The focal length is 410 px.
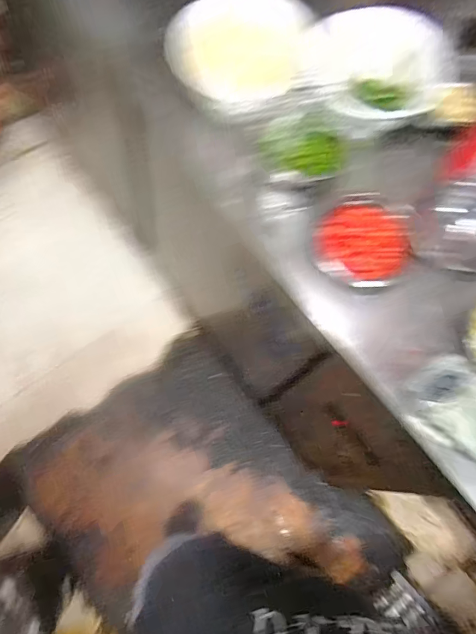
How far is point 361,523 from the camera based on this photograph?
53.46 inches

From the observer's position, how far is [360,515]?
136.6cm

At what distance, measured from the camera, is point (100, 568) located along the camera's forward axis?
120.5 cm

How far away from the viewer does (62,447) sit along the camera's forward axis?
1.348 metres

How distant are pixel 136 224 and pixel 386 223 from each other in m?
0.951

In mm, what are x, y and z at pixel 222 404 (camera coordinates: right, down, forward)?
(-60, 321, 1433)

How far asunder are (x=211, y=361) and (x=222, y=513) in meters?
0.533

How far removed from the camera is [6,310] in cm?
152.0

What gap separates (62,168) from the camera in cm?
153.3

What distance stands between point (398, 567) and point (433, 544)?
143 millimetres

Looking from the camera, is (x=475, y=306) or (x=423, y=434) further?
(x=475, y=306)

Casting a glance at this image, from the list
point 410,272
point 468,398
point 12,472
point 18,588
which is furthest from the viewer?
point 12,472

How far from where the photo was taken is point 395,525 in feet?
4.518

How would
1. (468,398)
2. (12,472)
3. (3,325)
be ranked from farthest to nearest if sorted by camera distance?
(3,325) > (12,472) > (468,398)

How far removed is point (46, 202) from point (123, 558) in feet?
4.258

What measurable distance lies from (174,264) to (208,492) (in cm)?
80.0

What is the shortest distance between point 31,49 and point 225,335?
1.192 metres

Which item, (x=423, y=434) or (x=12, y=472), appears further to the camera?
(x=12, y=472)

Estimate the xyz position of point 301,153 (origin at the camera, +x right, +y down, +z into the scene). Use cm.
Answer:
(9.9, -25.6, 76.8)

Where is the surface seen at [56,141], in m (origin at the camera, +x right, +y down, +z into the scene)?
(-0.634, -0.580, 1.502)

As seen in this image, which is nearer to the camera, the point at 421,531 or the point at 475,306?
the point at 475,306

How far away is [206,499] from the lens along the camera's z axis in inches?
53.29

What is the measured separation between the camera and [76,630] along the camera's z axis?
1079 millimetres
